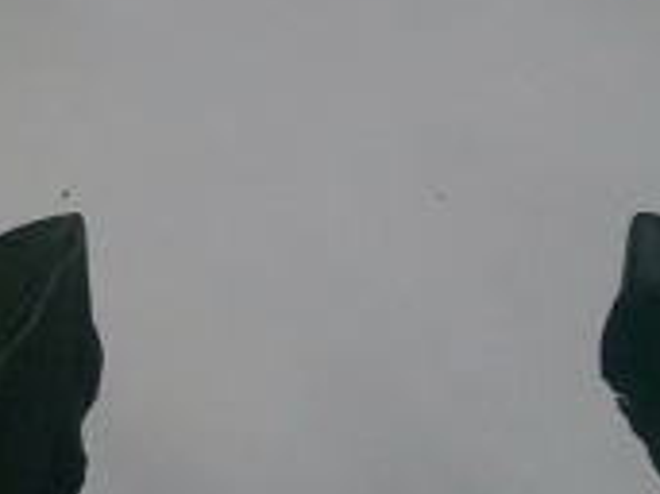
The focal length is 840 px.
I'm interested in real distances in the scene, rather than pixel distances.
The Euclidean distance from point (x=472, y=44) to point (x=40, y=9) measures 16.6 cm.
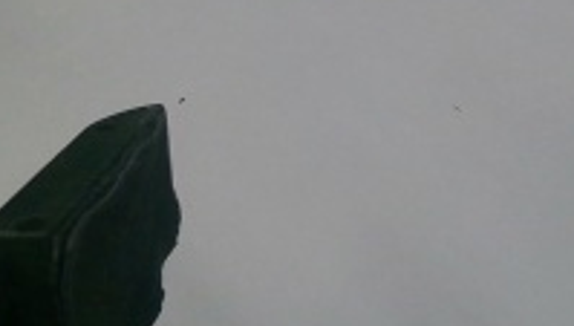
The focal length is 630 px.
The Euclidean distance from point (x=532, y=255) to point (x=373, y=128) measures 7.4 cm.
